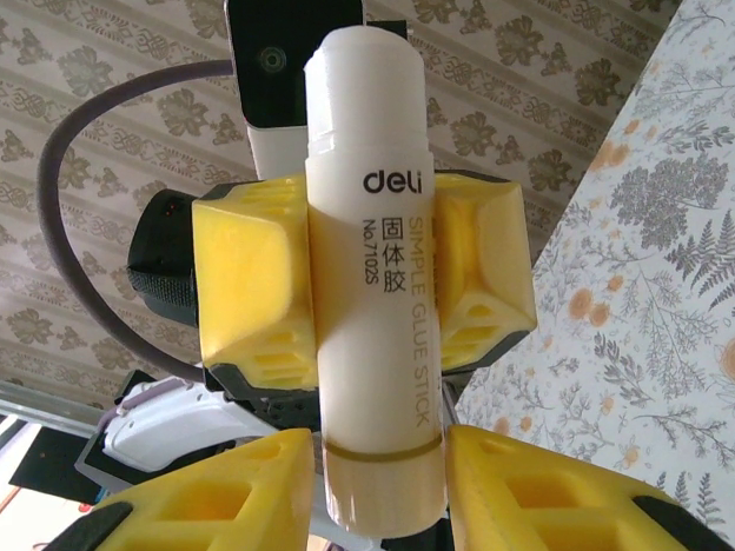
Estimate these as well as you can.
Between pixel <630, 53> and pixel <416, 244>, which is at greater depth?
1. pixel <630, 53>
2. pixel <416, 244>
1. pixel <630, 53>

Between pixel <227, 327> and pixel <561, 387>, which is at greater depth?
1. pixel <561, 387>
2. pixel <227, 327>
1. pixel <561, 387>

Between pixel <266, 71> and the glue stick at <376, 286>, which is at greater depth?
1. pixel <266, 71>
2. the glue stick at <376, 286>
1. pixel <266, 71>

